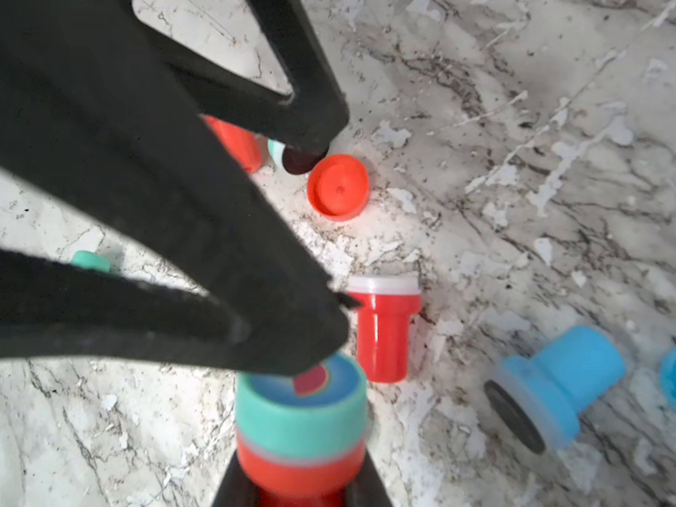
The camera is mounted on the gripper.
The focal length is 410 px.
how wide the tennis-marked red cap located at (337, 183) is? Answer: 2.7 cm
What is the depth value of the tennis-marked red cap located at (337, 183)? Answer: 17.8 cm
